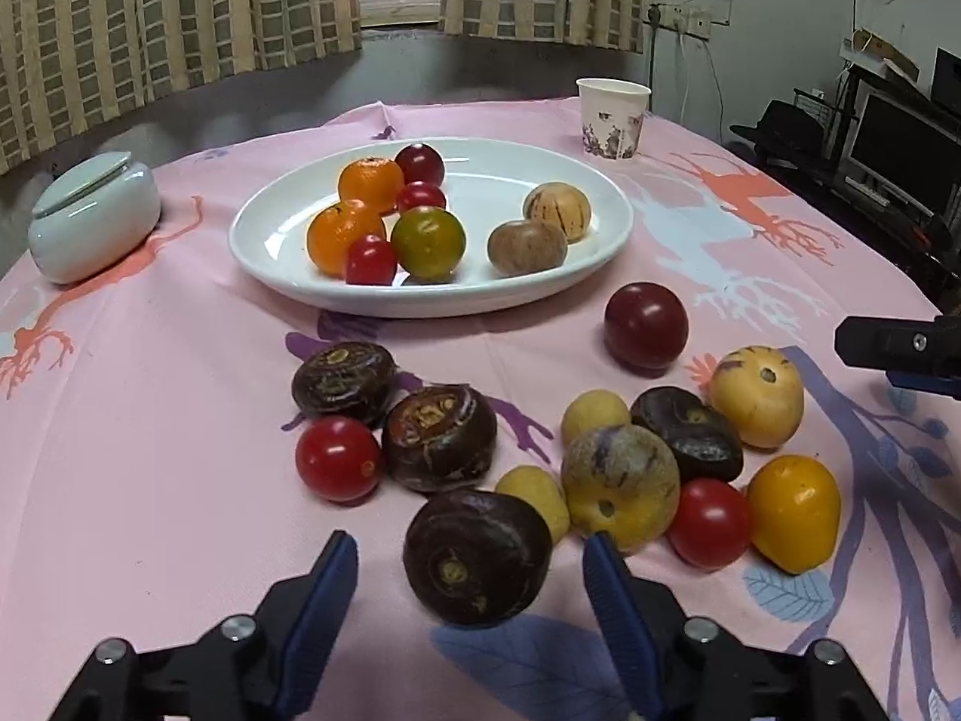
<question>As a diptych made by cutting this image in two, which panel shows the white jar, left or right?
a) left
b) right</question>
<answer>a</answer>
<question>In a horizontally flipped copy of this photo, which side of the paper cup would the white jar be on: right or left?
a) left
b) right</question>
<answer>b</answer>
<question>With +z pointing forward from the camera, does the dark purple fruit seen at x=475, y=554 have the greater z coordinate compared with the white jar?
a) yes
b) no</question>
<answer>b</answer>
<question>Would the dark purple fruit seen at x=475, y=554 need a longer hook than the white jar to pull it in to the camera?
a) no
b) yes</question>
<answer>a</answer>
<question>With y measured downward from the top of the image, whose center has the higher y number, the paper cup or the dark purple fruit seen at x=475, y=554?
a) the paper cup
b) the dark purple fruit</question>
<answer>b</answer>
